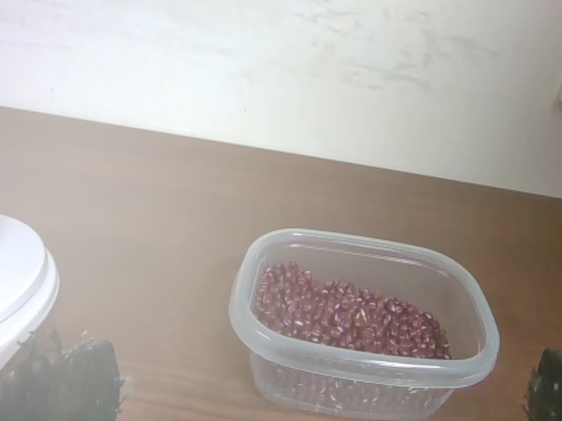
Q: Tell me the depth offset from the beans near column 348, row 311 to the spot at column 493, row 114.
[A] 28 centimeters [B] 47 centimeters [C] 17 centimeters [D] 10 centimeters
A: A
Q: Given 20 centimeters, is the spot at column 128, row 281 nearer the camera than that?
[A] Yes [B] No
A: B
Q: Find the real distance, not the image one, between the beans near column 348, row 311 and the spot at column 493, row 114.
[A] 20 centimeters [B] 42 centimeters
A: B
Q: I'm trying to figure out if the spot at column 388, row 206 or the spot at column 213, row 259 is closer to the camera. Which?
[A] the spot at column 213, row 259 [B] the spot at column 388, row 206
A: A
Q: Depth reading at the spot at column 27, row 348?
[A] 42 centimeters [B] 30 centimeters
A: B
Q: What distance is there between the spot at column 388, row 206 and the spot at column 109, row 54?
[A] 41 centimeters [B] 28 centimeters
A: A
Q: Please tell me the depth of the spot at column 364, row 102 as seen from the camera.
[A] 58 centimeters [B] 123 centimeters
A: A
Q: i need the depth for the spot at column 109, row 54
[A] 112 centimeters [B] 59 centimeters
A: B
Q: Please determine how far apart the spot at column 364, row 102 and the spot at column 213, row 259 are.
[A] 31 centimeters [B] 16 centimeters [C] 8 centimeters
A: A
